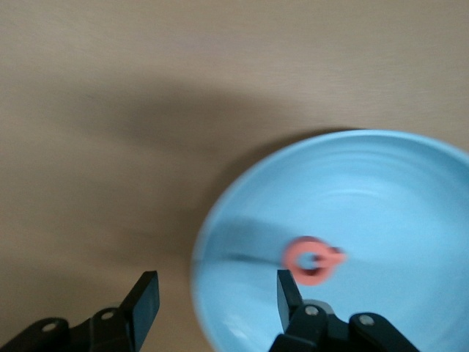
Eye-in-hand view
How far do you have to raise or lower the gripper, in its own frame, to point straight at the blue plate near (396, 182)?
It's 2.2 in up.
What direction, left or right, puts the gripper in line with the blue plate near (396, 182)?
From what I can see, right.
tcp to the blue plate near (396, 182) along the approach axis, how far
Roughly 0.5 in ahead of the tips.
